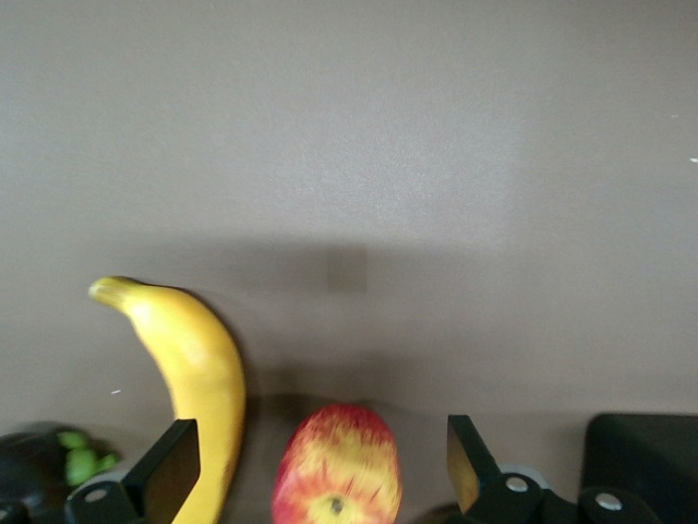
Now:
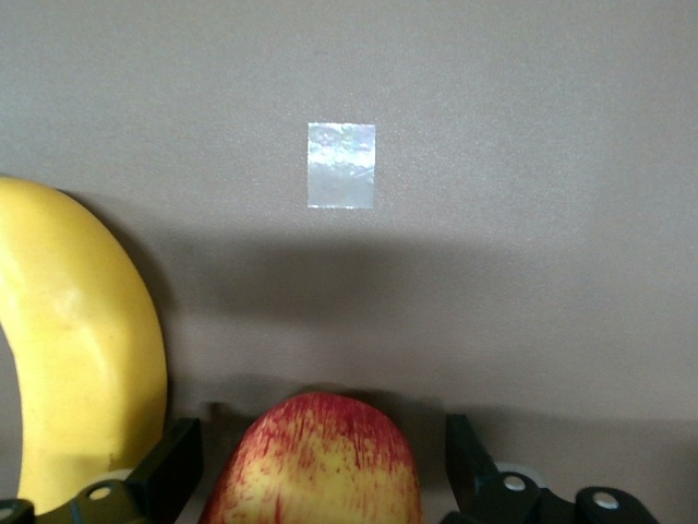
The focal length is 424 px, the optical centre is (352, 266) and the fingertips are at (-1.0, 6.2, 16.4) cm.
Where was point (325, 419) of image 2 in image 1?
[343, 419]
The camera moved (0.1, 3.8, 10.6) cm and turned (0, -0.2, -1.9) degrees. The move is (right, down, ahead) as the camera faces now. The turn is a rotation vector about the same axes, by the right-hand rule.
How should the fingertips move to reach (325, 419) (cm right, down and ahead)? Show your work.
Same point in image 1: (343, 419)
Lens distortion: small
Corrected for the turn = (343, 419) rotated by (0, 0.2, 1.9) degrees = (339, 419)
Parallax in x = 339 - 325 = 14 px
Pixels from centre = 339 - 352 = -13 px
Depth = (focal length × move right - pixels from centre × move ahead) / parallax = (424 × 0.1 - (-13) × 10.6) / 14 = (42.4 - (-137.8)) / 14 = 180.2 / 14 = 12.9 cm
Right of the camera = (x - centre x) × depth / focal length = (325 - 352) × 12.9 / 424 = -0.8 cm
Down from the camera = (y - centre y) × depth / focal length = (419 - 266) × 12.9 / 424 = 4.7 cm
Offset = (right, down, depth) - fingertips = (-0.8, 4.7, 12.9) - (-1.0, 6.2, 16.4) = (0.2, -1.5, -3.5) cm
Would closing now pinch that exact spot? no
